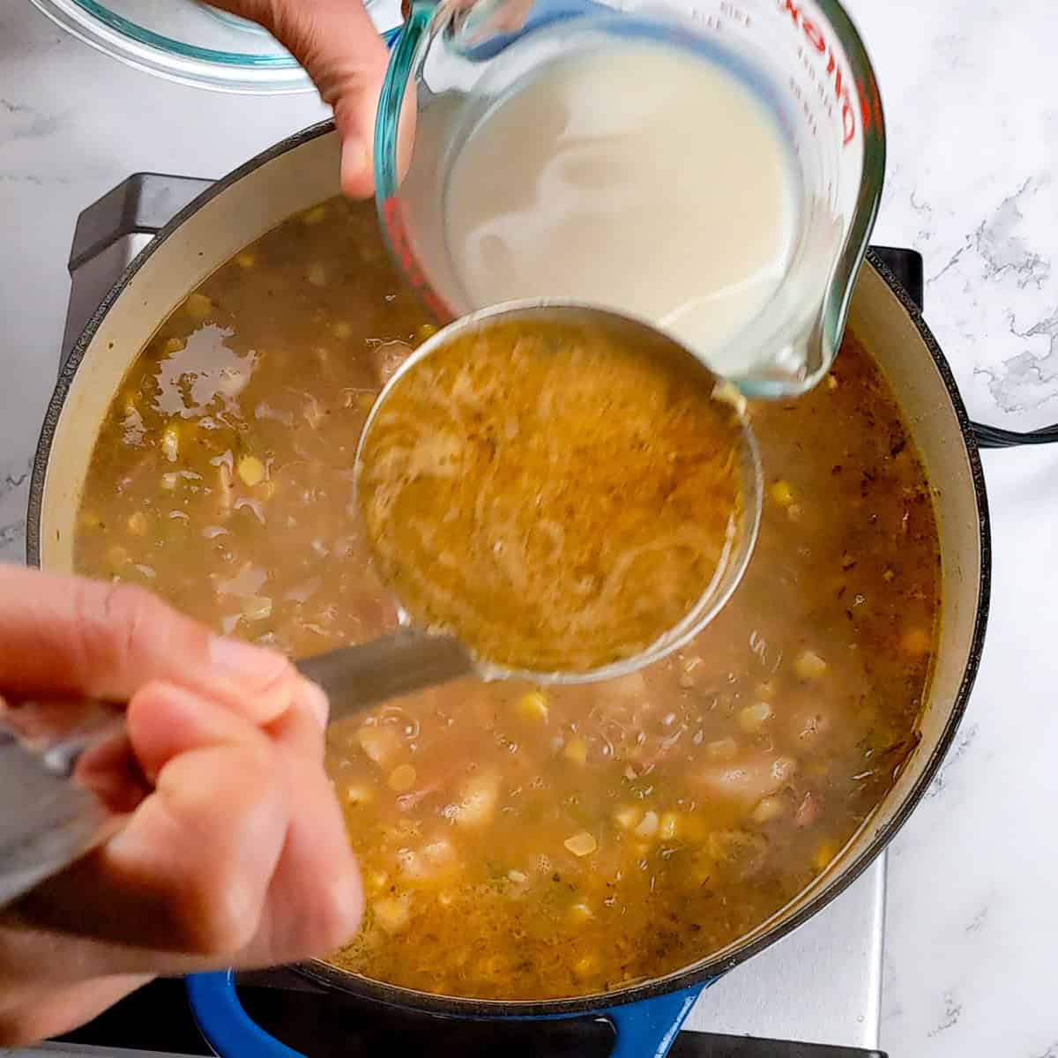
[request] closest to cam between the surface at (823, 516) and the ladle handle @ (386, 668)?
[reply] ladle handle @ (386, 668)
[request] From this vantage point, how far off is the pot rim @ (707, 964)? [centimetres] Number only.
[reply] 51.6
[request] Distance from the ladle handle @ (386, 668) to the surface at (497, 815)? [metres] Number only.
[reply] 0.101
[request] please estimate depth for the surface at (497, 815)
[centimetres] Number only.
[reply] 56.4
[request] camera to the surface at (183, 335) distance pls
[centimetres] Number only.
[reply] 59.0
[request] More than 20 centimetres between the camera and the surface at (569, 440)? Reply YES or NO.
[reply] YES
